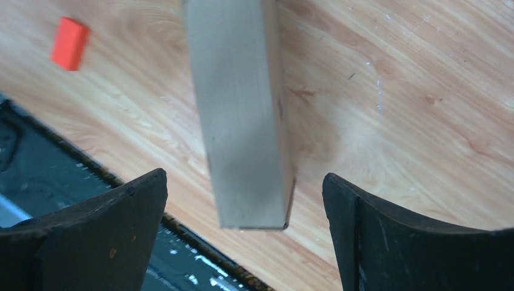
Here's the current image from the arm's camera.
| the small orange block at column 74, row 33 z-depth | 0.27 metres |
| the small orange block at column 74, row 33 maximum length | 0.05 metres |
